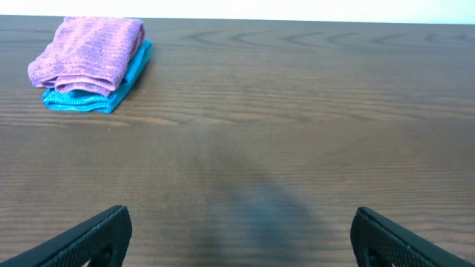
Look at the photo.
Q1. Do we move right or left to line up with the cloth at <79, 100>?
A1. Left.

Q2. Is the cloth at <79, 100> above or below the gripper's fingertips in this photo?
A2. Above.

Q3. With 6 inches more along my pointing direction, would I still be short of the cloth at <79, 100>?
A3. Yes.

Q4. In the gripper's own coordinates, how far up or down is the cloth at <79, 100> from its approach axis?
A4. Down: 1.0 inches.

